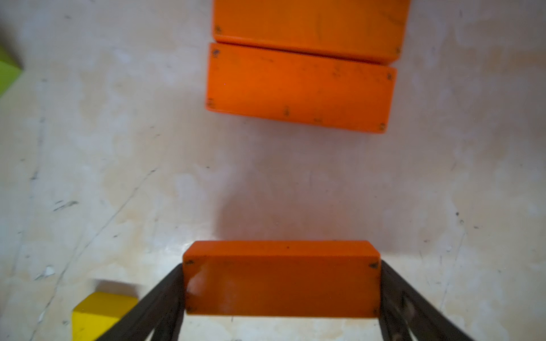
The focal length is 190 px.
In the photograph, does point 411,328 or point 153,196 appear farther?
point 153,196

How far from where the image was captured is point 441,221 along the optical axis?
0.117 meters

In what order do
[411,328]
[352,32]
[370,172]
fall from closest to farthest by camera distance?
[411,328] → [352,32] → [370,172]

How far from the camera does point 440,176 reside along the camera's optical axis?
11.4cm

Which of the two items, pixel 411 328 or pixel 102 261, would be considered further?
pixel 102 261

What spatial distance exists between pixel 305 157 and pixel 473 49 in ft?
0.350

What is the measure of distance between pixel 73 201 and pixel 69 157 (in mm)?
25

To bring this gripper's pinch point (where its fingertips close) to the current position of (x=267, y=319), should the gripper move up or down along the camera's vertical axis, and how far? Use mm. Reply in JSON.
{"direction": "down", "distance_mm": 42}

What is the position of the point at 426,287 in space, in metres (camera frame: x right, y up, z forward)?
(0.099, -0.071, 0.123)

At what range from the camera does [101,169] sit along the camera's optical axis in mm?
114

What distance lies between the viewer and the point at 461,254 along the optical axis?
120 mm

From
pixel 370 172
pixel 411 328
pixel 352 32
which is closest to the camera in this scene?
pixel 411 328

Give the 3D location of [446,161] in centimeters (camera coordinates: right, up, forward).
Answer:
(10.2, 0.4, 11.3)

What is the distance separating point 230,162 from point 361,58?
0.086 m

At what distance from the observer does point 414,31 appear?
0.104 metres

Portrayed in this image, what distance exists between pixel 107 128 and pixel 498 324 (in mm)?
273

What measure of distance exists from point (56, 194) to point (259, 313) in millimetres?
137

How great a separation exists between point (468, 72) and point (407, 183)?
2.59 inches

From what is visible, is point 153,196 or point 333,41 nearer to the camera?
point 333,41

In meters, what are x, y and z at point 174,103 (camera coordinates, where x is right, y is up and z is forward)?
(-0.057, 0.035, 0.109)

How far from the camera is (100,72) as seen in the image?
107 mm

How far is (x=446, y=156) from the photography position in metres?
0.113

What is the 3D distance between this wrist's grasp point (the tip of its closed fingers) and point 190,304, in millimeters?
40

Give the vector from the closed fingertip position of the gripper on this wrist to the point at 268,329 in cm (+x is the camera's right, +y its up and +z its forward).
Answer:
(-0.4, -4.9, 3.2)

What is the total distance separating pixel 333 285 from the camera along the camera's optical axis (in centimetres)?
8.5

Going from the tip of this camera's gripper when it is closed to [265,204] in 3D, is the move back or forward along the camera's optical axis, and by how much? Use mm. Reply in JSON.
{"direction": "forward", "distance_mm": 21}

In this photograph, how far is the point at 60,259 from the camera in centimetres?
12.2
